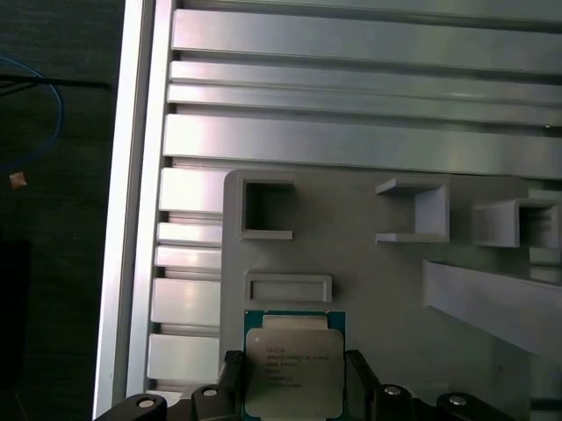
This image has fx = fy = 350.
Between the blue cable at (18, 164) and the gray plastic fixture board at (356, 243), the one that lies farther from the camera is the blue cable.
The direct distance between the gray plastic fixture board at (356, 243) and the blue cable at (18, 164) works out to 1258 millimetres.
